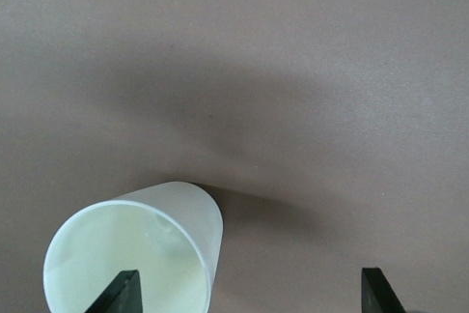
- In this image, is the white cup less than 20 centimetres from the tips of the fingers? Yes or no?
- yes
